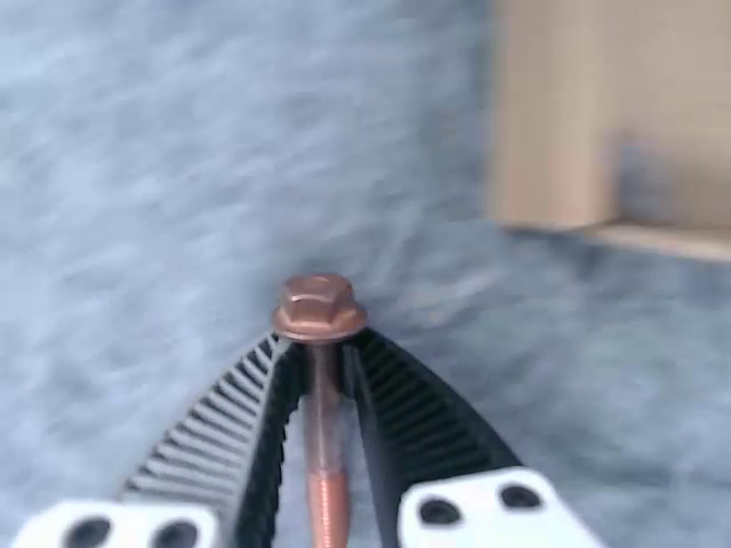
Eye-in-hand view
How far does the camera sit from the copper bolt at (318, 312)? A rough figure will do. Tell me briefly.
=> Close to 0.11 meters.
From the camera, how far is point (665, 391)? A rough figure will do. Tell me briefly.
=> The camera is 0.13 meters from point (665, 391).
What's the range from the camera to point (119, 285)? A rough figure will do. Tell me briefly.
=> That's 0.12 meters.
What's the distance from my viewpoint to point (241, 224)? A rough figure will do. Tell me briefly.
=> 0.12 meters or so.
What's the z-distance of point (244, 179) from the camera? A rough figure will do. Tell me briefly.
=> 0.11 meters.
